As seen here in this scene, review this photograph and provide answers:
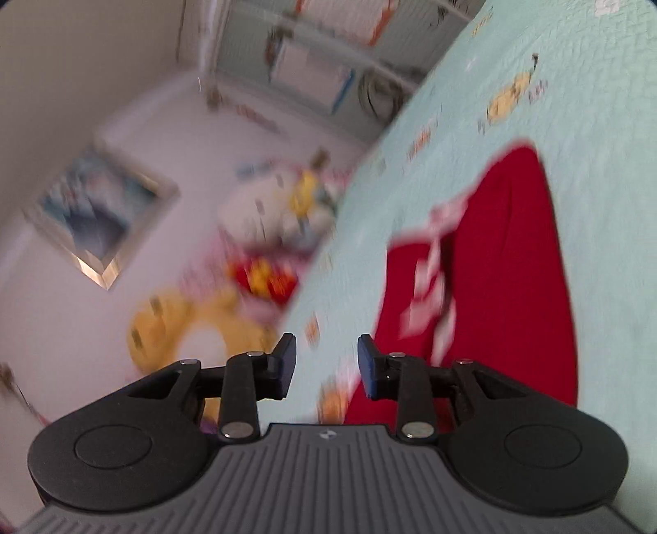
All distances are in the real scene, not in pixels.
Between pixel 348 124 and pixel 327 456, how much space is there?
255.4 centimetres

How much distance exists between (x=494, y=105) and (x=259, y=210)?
118.9cm

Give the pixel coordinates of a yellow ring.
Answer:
[184, 329]

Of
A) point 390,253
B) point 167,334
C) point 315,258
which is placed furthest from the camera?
point 315,258

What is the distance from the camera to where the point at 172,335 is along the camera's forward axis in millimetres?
1045

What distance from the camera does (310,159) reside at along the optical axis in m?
2.168

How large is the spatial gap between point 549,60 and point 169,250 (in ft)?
5.709

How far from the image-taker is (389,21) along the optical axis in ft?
4.868

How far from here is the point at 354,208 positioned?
1030 millimetres

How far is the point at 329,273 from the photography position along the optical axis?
2.734ft

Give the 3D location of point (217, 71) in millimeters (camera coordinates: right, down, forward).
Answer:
(-1015, -1761, 2201)

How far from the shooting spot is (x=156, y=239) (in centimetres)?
152.9

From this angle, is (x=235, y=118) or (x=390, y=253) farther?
(x=235, y=118)

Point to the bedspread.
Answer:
(596, 123)

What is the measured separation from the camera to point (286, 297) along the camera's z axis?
4.398 feet

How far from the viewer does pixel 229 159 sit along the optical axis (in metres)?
1.908

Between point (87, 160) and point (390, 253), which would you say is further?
point (87, 160)

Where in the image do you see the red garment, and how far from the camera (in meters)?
(505, 263), 0.166 meters

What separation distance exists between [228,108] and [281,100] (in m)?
0.468

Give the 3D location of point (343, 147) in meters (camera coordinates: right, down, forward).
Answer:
(0.103, -0.984, 2.363)
